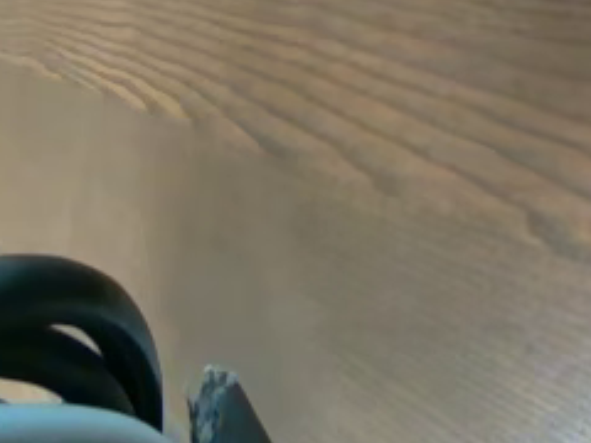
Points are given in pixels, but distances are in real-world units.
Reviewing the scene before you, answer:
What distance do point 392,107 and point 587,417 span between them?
149mm

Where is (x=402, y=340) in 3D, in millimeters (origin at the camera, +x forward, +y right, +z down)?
(362, 43, 50)

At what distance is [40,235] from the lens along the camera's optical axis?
0.675 m

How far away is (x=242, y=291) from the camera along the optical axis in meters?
0.449

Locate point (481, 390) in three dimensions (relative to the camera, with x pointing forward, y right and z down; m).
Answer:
(0.331, 0.068, 0.064)

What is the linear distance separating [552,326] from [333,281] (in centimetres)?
11.2

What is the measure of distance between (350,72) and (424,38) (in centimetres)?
4.5

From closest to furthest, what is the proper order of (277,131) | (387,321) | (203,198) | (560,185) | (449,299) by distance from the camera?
(560,185), (449,299), (387,321), (277,131), (203,198)

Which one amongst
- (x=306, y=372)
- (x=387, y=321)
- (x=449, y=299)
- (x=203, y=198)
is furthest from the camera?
(x=203, y=198)

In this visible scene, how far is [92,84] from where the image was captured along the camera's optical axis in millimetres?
617

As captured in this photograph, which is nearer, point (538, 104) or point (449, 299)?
point (538, 104)

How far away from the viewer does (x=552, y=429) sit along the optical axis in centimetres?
30.9

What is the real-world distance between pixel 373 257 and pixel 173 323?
0.171 meters

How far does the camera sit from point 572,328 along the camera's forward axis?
0.305 metres

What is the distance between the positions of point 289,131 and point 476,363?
6.14 inches

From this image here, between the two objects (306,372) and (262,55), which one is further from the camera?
(262,55)

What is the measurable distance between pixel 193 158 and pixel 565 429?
0.888 feet

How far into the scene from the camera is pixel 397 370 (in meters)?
0.364

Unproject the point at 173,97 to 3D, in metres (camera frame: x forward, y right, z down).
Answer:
(0.518, -0.081, -0.082)

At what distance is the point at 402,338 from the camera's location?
1.188ft

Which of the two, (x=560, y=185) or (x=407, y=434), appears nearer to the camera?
(x=560, y=185)

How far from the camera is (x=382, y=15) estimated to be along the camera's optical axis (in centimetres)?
38.2

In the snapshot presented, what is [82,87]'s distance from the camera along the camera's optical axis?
629mm
